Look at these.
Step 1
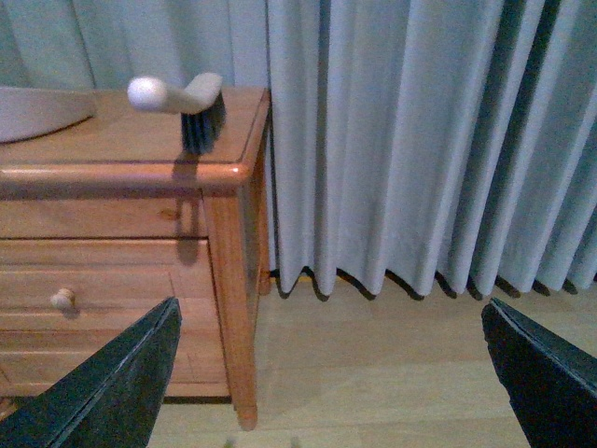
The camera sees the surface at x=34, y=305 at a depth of 475 millimeters.
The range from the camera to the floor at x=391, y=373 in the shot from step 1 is 768 millimeters.
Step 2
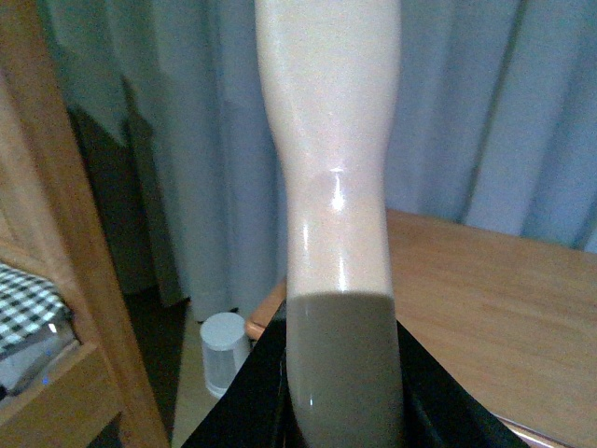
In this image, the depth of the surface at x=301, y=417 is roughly 68 millimeters.
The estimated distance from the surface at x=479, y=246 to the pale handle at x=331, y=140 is 628 millimeters.
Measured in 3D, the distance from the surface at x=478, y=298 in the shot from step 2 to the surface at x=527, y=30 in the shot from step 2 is 388 millimeters.
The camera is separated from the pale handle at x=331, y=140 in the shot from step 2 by 82 millimeters.
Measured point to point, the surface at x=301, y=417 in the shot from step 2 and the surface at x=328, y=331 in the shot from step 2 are 16 millimeters apart.
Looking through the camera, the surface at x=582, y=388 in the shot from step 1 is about 69 millimeters away.
